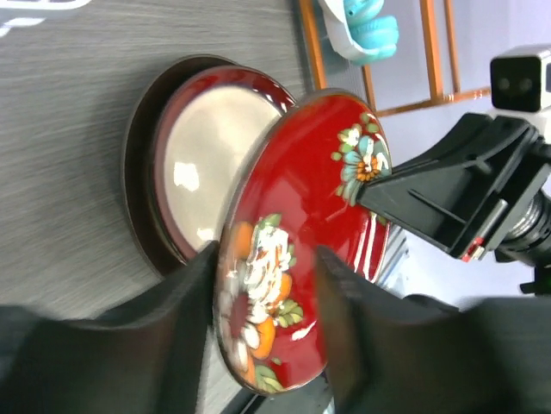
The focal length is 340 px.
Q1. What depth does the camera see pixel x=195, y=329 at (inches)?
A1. ~4 in.

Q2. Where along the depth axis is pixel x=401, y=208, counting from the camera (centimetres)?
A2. ~23 cm.

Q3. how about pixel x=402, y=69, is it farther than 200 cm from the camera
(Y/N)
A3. N.

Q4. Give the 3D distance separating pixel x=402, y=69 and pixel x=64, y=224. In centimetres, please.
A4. ~60 cm.

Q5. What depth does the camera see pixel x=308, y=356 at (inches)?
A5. ~7 in.

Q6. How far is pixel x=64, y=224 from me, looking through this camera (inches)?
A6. ~9 in.

